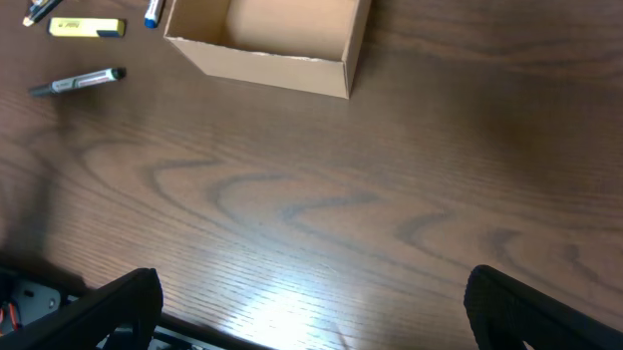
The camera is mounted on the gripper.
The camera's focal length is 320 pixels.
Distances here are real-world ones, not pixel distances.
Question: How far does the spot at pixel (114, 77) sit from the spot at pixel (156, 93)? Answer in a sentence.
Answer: The distance of the spot at pixel (156, 93) from the spot at pixel (114, 77) is about 6.2 centimetres.

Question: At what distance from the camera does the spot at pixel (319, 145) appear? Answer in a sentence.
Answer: The distance from the camera to the spot at pixel (319, 145) is 39.2 centimetres.

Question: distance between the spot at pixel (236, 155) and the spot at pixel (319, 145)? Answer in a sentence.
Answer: Going straight from the spot at pixel (236, 155) to the spot at pixel (319, 145) covers 10.5 centimetres.

